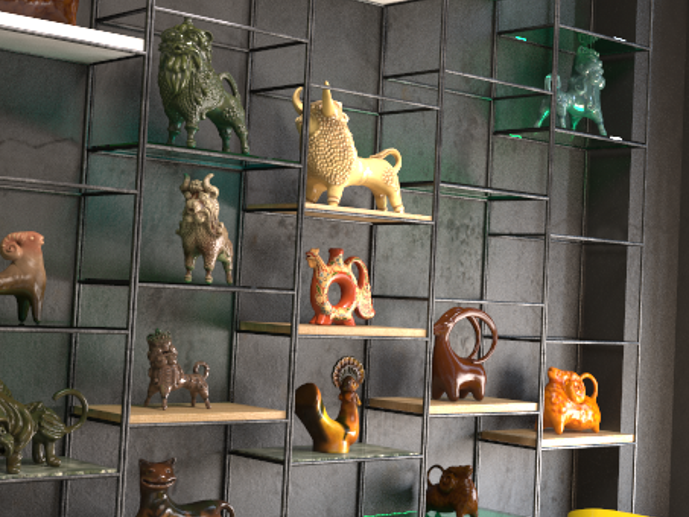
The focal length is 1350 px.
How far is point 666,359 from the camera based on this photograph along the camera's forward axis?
15.7ft

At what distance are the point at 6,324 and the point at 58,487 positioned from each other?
575 millimetres

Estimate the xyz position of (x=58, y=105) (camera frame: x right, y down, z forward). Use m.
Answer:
(-0.72, -0.39, 3.41)

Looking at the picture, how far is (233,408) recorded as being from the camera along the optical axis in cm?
358

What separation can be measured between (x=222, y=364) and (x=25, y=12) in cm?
113

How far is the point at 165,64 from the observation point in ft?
11.3

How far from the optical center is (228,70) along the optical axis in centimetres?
375

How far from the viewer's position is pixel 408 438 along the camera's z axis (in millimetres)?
4212

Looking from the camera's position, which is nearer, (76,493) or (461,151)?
(76,493)

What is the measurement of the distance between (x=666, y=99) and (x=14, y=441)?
8.95 ft

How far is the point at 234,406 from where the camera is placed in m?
3.63

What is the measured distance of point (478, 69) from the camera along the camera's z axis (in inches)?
173

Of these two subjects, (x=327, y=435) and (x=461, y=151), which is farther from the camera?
(x=461, y=151)

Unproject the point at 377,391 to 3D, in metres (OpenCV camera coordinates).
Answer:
(0.10, 0.41, 4.13)

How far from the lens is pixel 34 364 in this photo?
338 centimetres

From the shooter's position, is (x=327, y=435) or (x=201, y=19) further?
(x=327, y=435)

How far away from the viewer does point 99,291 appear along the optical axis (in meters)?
3.50

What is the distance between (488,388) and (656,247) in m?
0.84

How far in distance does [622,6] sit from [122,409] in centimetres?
245

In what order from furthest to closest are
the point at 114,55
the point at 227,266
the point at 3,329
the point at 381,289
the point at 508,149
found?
the point at 508,149 → the point at 381,289 → the point at 227,266 → the point at 114,55 → the point at 3,329

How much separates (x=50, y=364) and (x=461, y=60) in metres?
1.72

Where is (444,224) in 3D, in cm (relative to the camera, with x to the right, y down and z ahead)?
(32, -11, 431)

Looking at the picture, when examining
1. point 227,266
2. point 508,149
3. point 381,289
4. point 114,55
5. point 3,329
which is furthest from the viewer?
point 508,149
